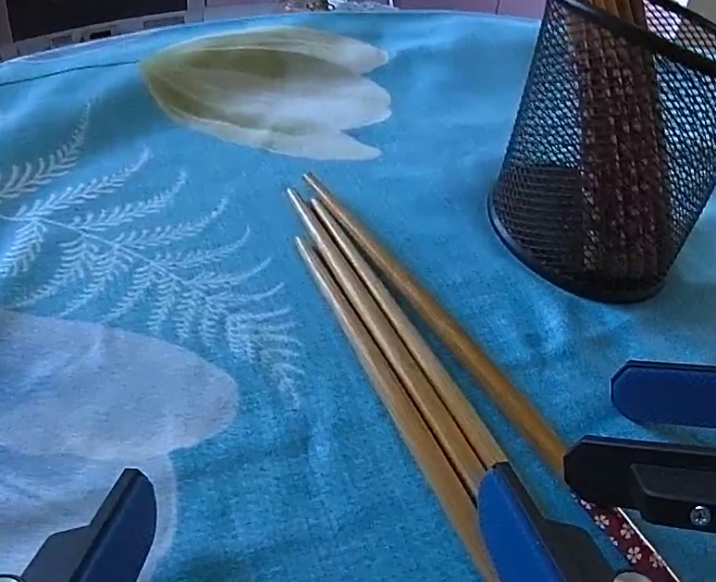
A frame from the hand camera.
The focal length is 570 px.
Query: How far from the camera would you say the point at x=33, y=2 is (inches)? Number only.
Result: 69.9
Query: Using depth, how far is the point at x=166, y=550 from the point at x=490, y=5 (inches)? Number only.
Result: 45.5
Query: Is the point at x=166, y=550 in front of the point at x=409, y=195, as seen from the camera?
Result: yes
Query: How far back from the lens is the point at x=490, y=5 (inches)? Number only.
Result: 40.4
